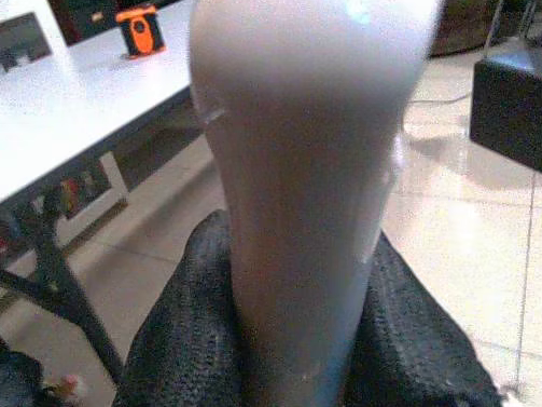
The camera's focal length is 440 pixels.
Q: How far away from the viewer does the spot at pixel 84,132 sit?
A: roughly 52.7cm
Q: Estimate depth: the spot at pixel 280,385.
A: roughly 6.6cm
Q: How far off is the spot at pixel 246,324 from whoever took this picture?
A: roughly 6.5cm
